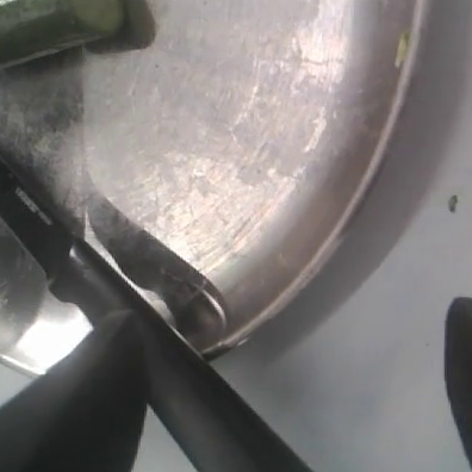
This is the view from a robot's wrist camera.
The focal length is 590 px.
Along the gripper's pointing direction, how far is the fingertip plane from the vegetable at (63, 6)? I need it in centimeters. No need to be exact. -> Roughly 10 centimeters
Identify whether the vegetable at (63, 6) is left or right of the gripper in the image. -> Left
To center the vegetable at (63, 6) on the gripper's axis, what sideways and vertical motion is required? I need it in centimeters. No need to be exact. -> Left 7 centimeters and up 7 centimeters
